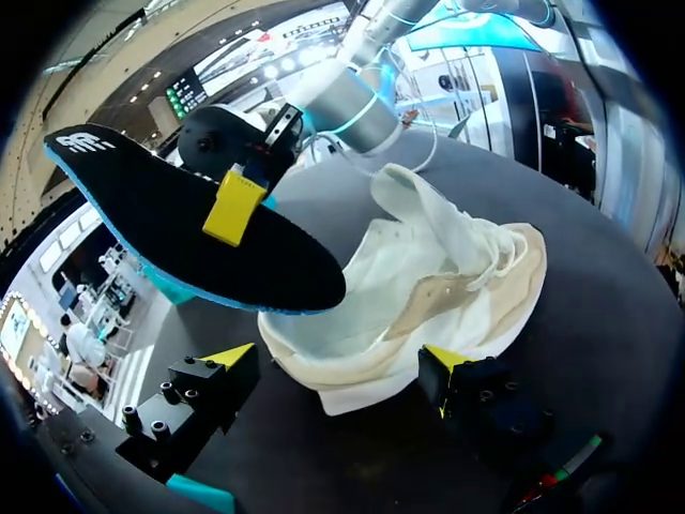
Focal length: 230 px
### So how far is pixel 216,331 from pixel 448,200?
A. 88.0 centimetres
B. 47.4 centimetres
B.

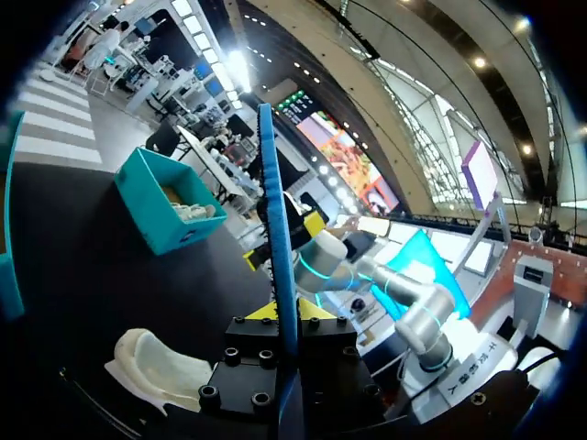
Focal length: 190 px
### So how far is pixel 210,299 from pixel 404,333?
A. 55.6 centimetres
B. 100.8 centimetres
A.

